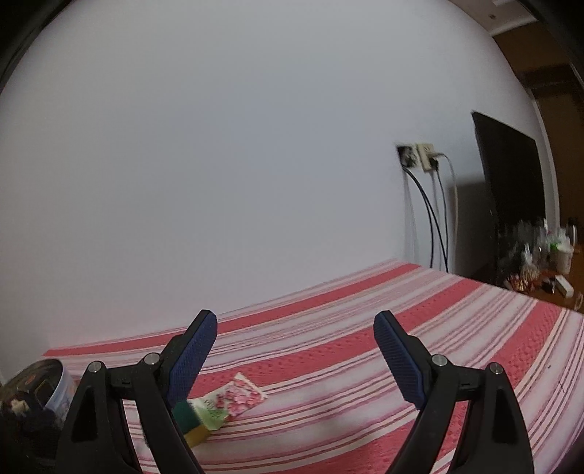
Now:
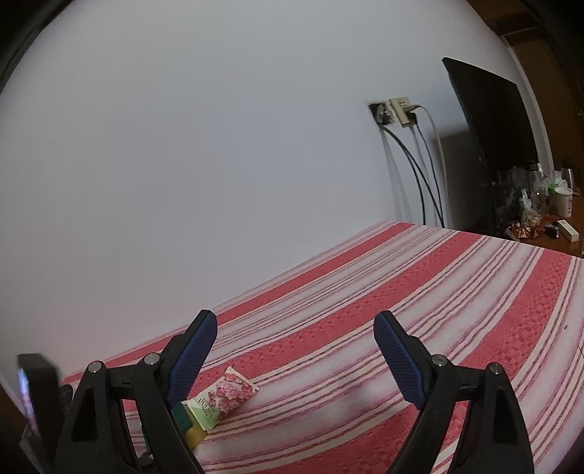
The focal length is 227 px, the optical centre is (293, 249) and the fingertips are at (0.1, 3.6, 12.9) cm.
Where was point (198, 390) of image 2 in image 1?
[203, 391]
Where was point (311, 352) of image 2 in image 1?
[322, 368]
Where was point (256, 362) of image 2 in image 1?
[265, 372]
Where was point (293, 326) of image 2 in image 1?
[304, 344]
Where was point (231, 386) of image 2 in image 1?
[240, 391]
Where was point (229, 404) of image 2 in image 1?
[238, 408]
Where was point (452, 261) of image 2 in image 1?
[454, 303]
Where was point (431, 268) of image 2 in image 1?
[435, 308]
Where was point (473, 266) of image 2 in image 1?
[473, 310]
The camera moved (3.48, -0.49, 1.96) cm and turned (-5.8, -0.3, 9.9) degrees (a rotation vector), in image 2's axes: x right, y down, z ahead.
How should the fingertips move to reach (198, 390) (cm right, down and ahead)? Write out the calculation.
Same point in image 1: (203, 391)
Lens distortion: too large to triangulate
Estimated depth ≈ 22.7 cm
Right of the camera ≈ -12.0 cm
Down from the camera ≈ 17.9 cm
From the fingertips = (right, down, depth) − fingertips = (-12.0, 17.9, 22.7) − (0.1, 3.6, 12.9) = (-12.1, 14.3, 9.8) cm
Would closing now pinch that exact spot? no
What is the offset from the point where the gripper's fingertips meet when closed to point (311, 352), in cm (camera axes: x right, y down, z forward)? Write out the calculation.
Same point in image 1: (322, 368)
Lens distortion: too large to triangulate
Estimated depth ≈ 22.9 cm
Right of the camera ≈ 2.0 cm
Down from the camera ≈ 11.3 cm
From the fingertips = (right, down, depth) − fingertips = (2.0, 11.3, 22.9) − (0.1, 3.6, 12.9) = (1.9, 7.7, 10.0) cm
Would closing now pinch that exact spot? no
